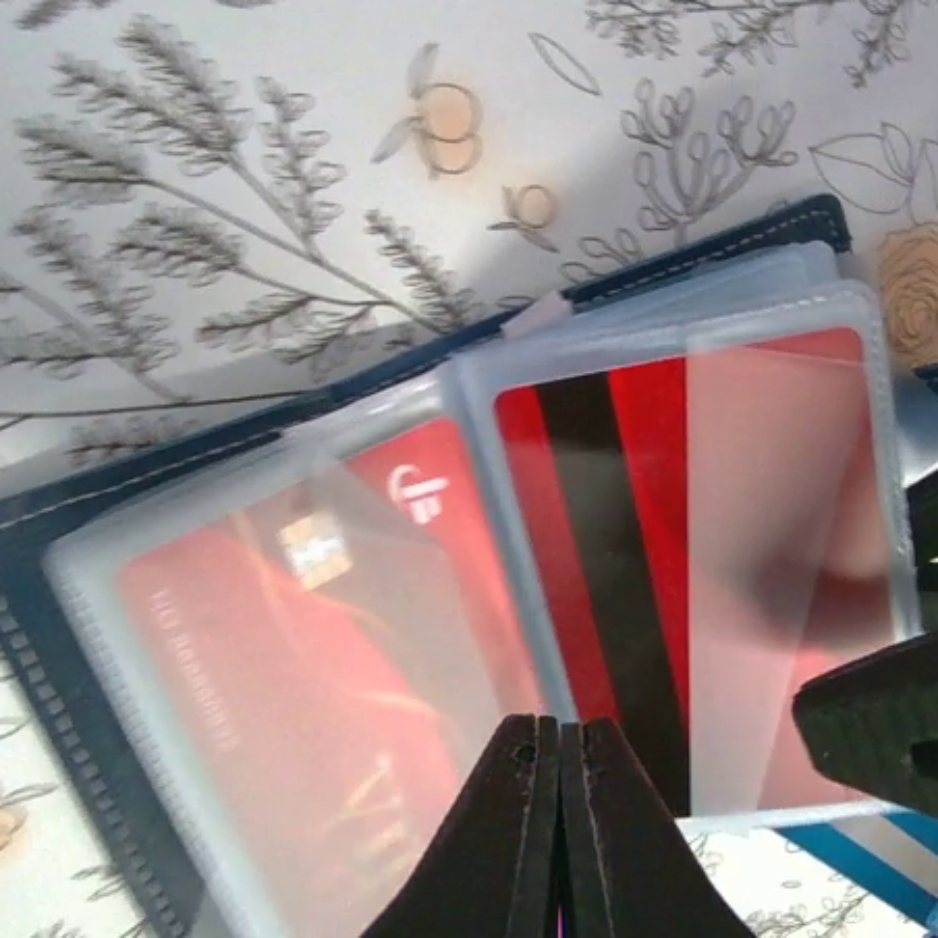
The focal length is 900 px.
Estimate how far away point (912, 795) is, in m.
0.123
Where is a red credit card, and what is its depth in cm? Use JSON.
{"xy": [318, 609], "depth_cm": 13.5}
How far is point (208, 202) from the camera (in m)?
0.130
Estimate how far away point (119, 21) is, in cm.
12.1
